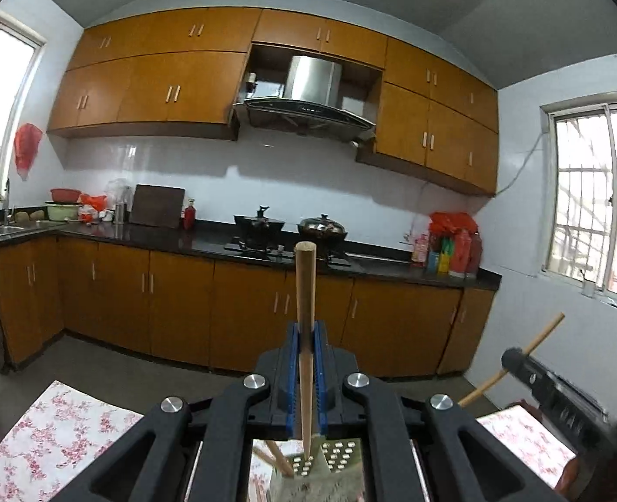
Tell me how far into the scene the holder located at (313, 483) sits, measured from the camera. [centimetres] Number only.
22.4
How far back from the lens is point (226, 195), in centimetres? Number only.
184.2
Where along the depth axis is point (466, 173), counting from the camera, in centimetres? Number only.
169.1
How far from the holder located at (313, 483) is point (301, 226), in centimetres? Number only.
148.2
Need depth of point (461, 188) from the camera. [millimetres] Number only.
1927
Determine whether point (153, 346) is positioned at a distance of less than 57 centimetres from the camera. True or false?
false
